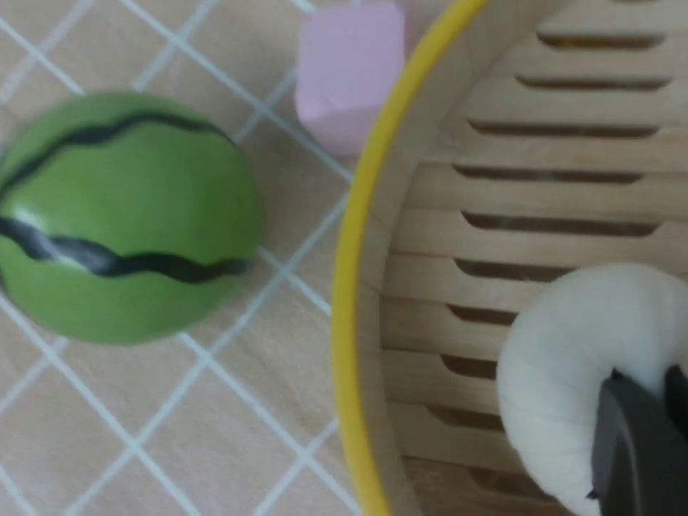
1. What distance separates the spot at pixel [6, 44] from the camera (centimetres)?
28.6cm
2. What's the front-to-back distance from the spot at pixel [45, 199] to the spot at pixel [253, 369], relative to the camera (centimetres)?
5.4cm
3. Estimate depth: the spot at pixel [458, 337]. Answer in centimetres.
17.7cm
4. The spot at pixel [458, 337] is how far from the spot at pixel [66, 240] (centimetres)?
10.4cm
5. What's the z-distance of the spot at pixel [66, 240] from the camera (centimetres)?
16.9cm
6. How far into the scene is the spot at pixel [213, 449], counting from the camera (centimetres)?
22.1cm
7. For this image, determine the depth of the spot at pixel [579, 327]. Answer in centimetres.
12.1cm
